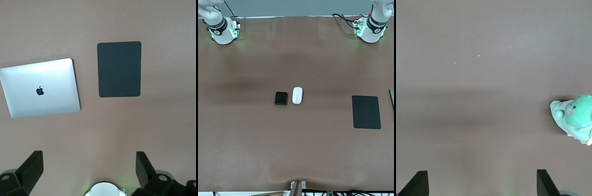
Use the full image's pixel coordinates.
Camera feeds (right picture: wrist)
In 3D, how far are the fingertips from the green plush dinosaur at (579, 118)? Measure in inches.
15.0
